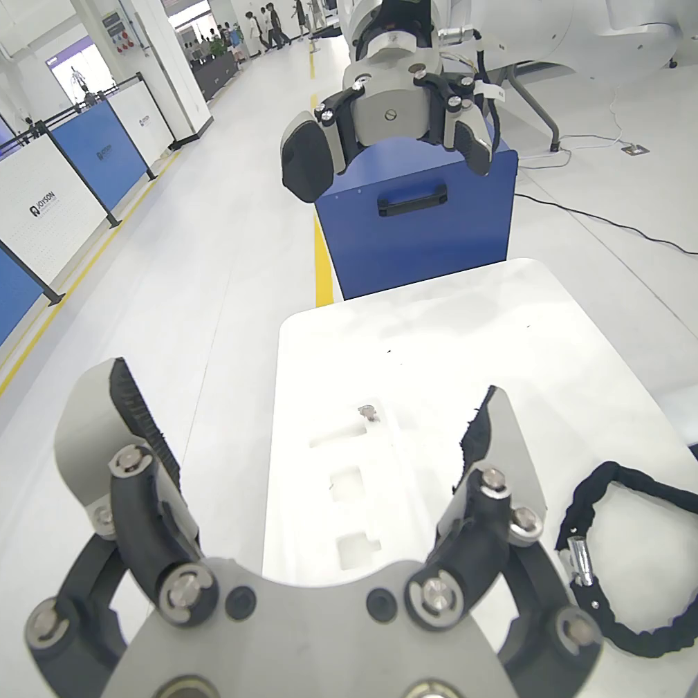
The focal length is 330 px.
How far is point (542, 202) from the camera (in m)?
1.80
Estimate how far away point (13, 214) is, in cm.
266.8
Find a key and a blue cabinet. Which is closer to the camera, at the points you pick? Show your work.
Key: at (368, 413), depth ≈ 54.6 cm
Blue cabinet: at (416, 215), depth ≈ 71.1 cm
Comparison: 54.6 < 71.1
Answer: key
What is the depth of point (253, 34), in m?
5.94
